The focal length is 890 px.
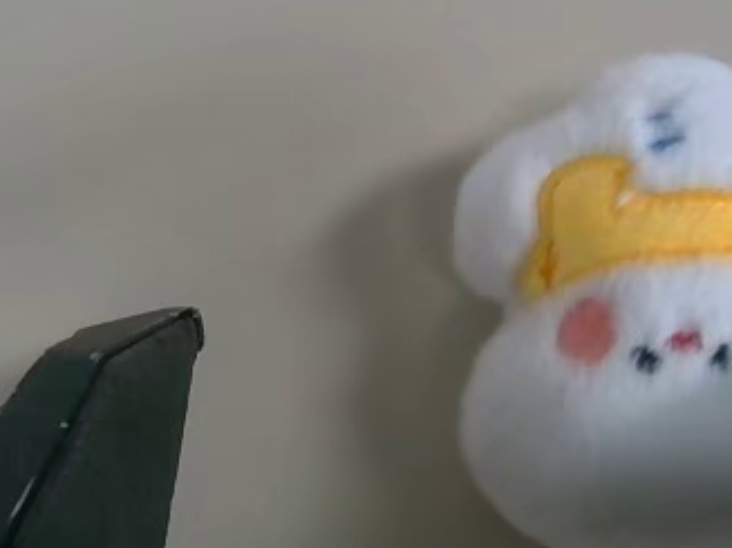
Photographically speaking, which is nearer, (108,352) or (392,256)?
(108,352)

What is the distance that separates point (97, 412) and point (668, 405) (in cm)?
5.9

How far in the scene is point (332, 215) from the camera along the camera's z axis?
0.131 m

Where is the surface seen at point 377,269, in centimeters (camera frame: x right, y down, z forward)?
(0.2, -0.1, 12.9)

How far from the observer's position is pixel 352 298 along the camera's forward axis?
127 millimetres

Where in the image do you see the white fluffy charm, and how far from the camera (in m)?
[645,372], 0.098 m

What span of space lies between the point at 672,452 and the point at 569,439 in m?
0.012

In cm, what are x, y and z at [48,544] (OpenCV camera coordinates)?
(-2.3, 1.9, 6.5)

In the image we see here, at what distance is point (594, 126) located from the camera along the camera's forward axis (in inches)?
4.25

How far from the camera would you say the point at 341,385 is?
12.2cm

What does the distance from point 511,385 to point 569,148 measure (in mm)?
30

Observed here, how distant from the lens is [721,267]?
0.103 meters

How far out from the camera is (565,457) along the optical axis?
10.0 cm

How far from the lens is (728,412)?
0.091 meters

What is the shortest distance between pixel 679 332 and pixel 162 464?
2.29 inches

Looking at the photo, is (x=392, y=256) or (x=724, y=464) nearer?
(x=724, y=464)

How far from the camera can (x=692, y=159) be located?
4.23 inches
